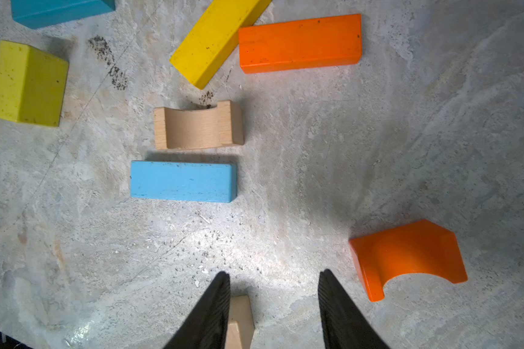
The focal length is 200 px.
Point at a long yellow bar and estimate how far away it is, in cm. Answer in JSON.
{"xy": [239, 4], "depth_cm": 15.7}
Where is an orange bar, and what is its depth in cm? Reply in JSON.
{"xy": [322, 42], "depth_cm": 15.0}
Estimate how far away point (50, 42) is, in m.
0.191
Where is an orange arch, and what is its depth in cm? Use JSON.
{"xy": [419, 247], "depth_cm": 14.1}
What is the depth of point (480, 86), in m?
0.150
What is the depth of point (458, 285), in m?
0.154
